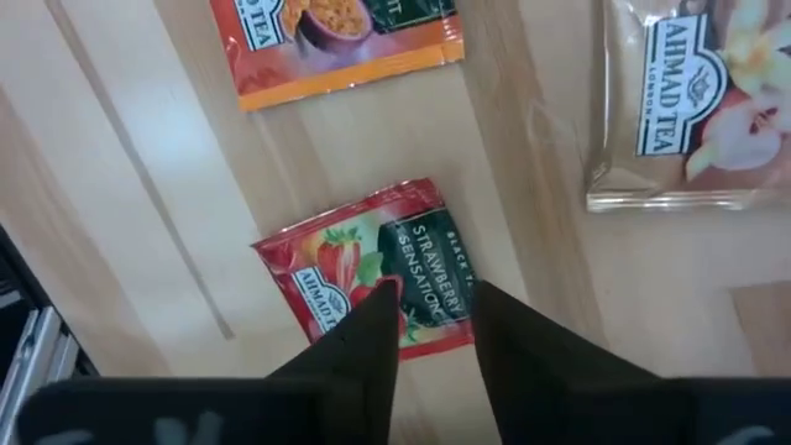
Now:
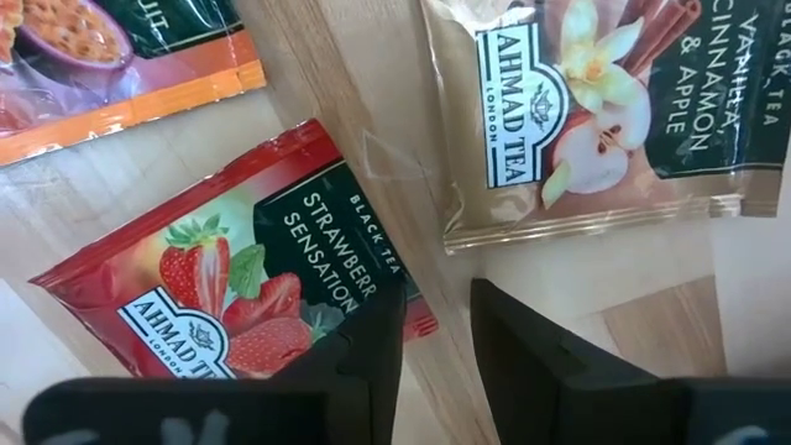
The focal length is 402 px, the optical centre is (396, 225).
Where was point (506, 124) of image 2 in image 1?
[662, 100]
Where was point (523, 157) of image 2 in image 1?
[673, 130]
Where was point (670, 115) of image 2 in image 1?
out of view
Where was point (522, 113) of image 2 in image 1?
[679, 91]
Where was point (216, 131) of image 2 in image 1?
[417, 92]
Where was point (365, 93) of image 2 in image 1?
[540, 69]
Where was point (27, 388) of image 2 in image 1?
[234, 281]
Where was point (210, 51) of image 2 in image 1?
[427, 30]
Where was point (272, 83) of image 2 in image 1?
[467, 57]
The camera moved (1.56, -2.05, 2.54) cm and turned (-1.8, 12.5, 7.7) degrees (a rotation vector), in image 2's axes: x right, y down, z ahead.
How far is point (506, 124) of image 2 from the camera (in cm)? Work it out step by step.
Same point in image 1: (662, 100)
Lens distortion: small
With the camera's turn undone = (662, 100) rotated by (1.8, -12.5, -7.7) degrees = (535, 74)
Disparity in y = 74 - 124 = -50 px
Pixels from centre = 74 - 225 = -151 px
Depth = (focal length * move down - pixels from centre * move ahead) / disparity = (402 * (-2.05) - (-151) * 2.54) / (-50) = (-824.1 - (-383.54)) / (-50) = -440.56 / (-50) = 8.8 cm
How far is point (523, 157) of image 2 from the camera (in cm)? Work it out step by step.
Same point in image 1: (673, 130)
Lens distortion: small
With the camera's turn undone = (673, 130) rotated by (1.8, -12.5, -7.7) degrees = (547, 100)
Disparity in y = 100 - 157 = -57 px
Pixels from centre = 100 - 225 = -125 px
Depth = (focal length * move down - pixels from centre * move ahead) / disparity = (402 * (-2.05) - (-125) * 2.54) / (-57) = (-824.1 - (-317.5)) / (-57) = -506.6 / (-57) = 8.9 cm
